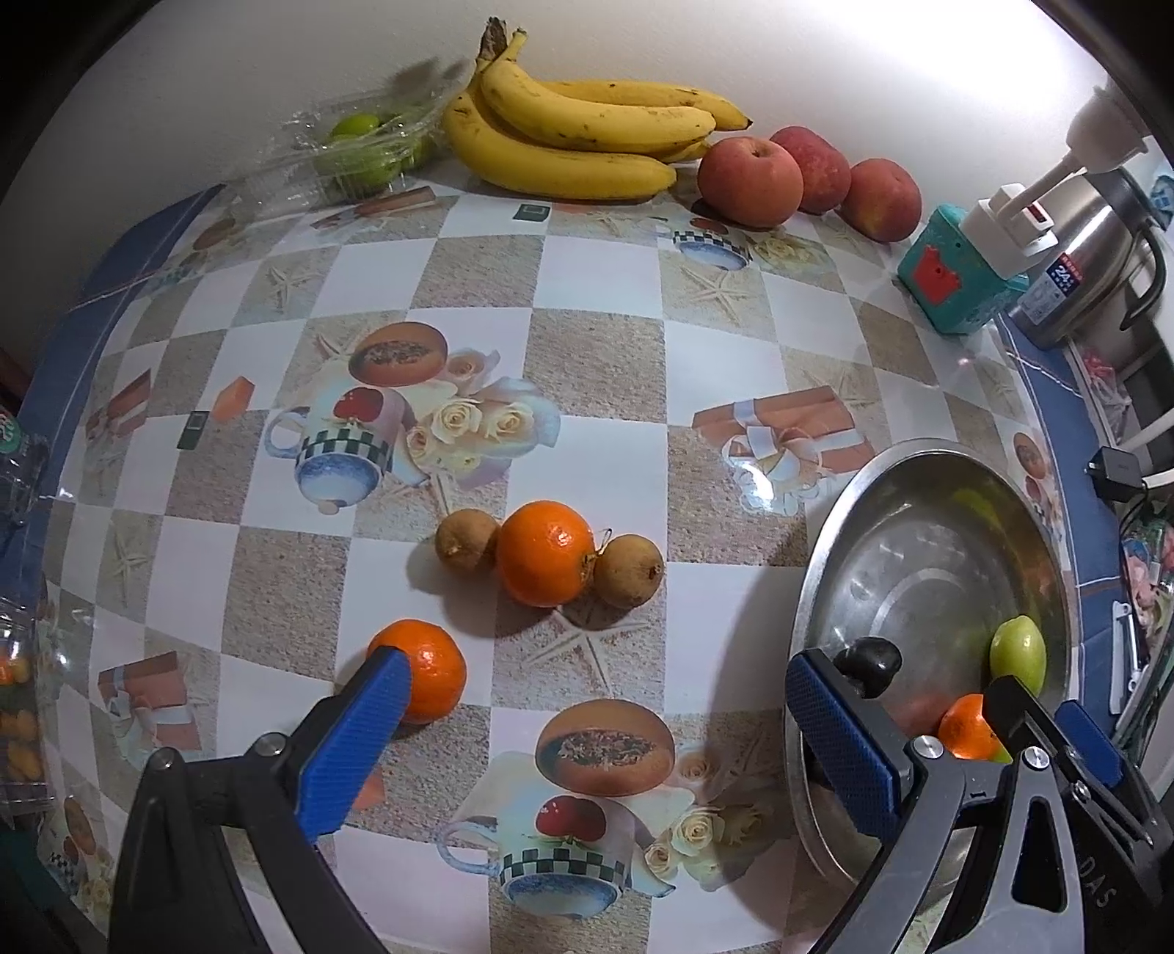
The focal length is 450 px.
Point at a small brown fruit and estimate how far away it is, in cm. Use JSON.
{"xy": [629, 568], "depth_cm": 15.5}
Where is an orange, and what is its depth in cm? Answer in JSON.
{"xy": [434, 657], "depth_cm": 13.4}
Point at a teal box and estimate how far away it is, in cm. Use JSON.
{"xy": [943, 269], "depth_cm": 21.8}
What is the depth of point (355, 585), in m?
0.165
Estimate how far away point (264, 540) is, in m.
0.165
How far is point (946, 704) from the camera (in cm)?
16.9
